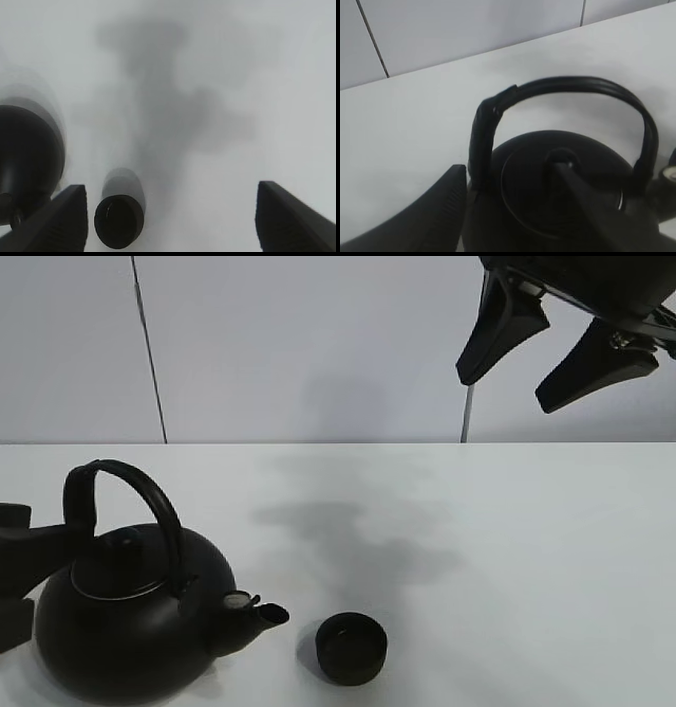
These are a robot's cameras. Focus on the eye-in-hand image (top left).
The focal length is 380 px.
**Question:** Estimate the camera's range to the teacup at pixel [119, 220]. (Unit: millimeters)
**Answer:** 341 mm.

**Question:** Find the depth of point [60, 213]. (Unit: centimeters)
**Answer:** 9.4 cm.

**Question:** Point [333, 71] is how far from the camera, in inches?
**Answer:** 11.8 in.

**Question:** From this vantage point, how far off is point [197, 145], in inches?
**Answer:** 13.2 in.

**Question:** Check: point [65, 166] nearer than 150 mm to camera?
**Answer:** No.

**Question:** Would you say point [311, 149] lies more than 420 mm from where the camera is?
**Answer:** No.

